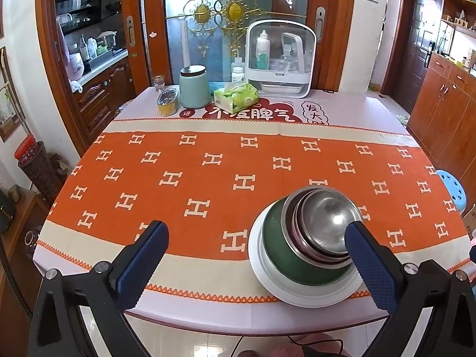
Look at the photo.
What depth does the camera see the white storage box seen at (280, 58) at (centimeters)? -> roughly 72.1 centimeters
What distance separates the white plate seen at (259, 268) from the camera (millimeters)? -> roughly 311 millimeters
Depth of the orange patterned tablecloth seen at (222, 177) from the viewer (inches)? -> roughly 18.8 inches
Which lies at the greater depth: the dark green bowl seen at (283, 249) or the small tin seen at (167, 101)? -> the small tin
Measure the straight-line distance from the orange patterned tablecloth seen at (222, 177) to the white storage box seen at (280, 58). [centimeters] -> roughly 52.2 centimeters
